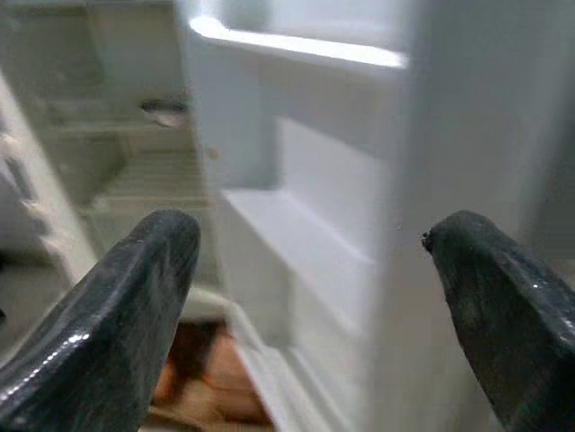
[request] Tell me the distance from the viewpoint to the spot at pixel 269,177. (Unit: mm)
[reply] The camera is 469 mm from the spot at pixel 269,177.
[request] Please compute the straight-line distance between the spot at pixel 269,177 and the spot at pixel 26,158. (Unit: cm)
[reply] Straight line: 44.2 cm.
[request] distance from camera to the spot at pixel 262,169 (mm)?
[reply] Around 467 mm.
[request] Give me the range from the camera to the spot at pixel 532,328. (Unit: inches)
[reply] The camera is 2.5 in from the spot at pixel 532,328.
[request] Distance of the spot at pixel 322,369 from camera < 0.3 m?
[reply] nope
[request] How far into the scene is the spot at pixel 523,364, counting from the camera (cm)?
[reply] Approximately 6.6 cm.
